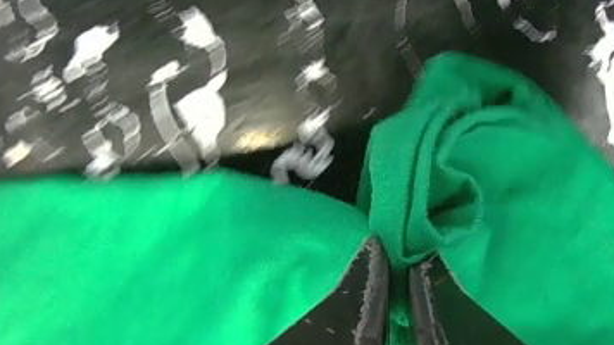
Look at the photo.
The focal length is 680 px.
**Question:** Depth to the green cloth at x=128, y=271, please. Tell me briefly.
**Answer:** 25.3 centimetres, roughly.

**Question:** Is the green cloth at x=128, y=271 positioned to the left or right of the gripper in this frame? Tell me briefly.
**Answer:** Confirmed: left.

